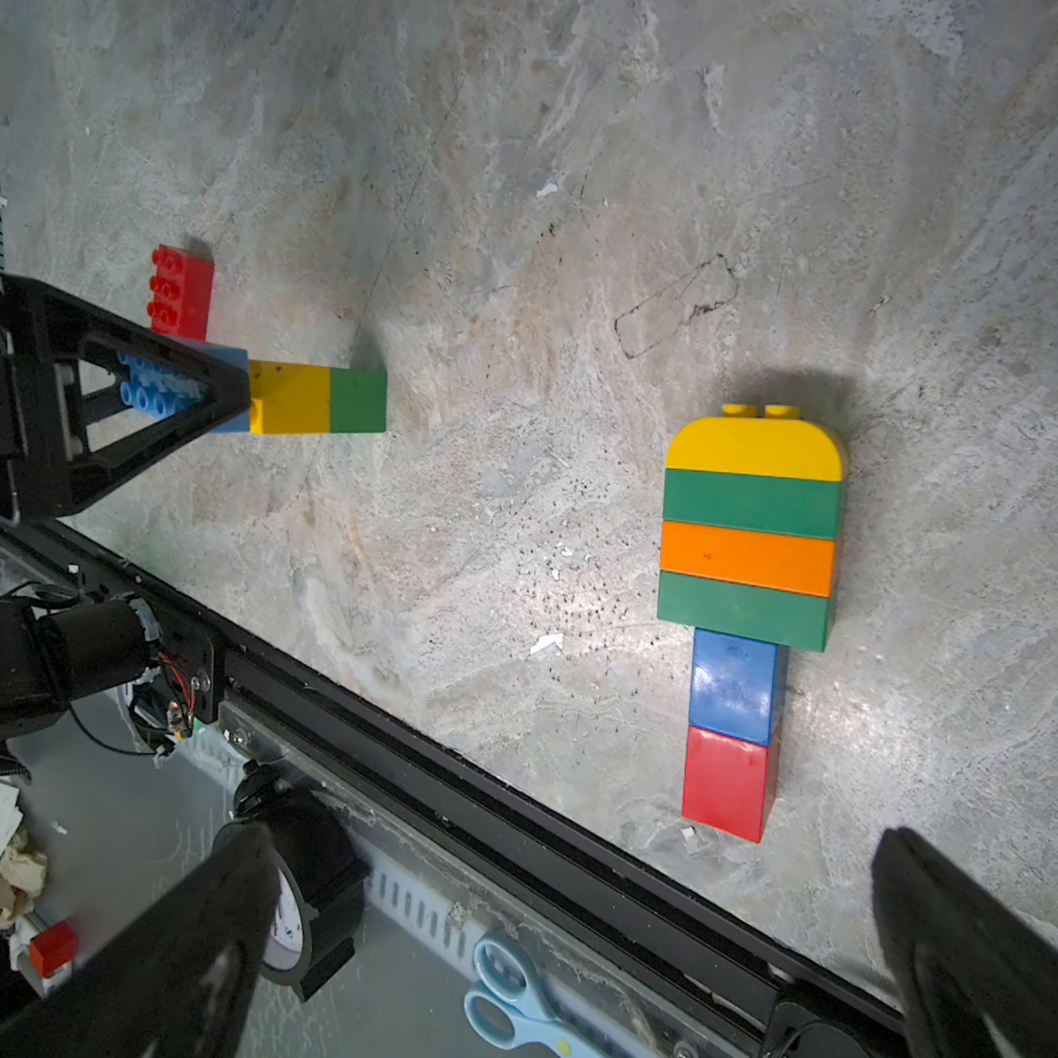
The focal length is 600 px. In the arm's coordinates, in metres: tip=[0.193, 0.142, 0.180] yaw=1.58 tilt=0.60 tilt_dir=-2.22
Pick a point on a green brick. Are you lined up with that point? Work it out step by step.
Green brick: pixel (743, 610)
Spot straight below the gripper: (758, 630)
Gap right in the picture ≈ -0.005 m
Gap up in the picture ≈ 0.007 m
Picture right, in the arm's axes = (cos(yaw), sin(yaw)) = (cos(1.58), sin(1.58)) = (-0.009, 1.000)
Picture up, in the arm's axes = (-sin(yaw), cos(yaw)) = (-1.000, -0.009)
Move = gap right × picture right + gap up × picture up = -0.005 × (-0.009, 1.000) + 0.007 × (-1.000, -0.009) = (-0.007, -0.005) m
Target = tip + move = (0.193, 0.142) + (-0.007, -0.005) = (0.186, 0.137) m
Length of the move = √((-0.007)² + (-0.005)²) = 0.009 m
Lined up (within 0.02 m)? 0.009 < 0.02, so yes
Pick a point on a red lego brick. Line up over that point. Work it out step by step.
Red lego brick: pixel (725, 791)
Spot straight below the gripper: (758, 630)
Gap right in the picture ≈ -0.011 m
Gap up in the picture ≈ -0.063 m
Picture right, in the arm's axes = (cos(yaw), sin(yaw)) = (cos(1.58), sin(1.58)) = (-0.009, 1.000)
Picture up, in the arm's axes = (-sin(yaw), cos(yaw)) = (-1.000, -0.009)
Move = gap right × picture right + gap up × picture up = -0.011 × (-0.009, 1.000) + (-0.063) × (-1.000, -0.009) = (0.063, -0.010) m
Target = tip + move = (0.193, 0.142) + (0.063, -0.010) = (0.256, 0.132) m
Length of the move = √(0.063² + (-0.010)²) = 0.064 m
Already lined up (within 0.02 m)? 0.064 ≥ 0.02, so no
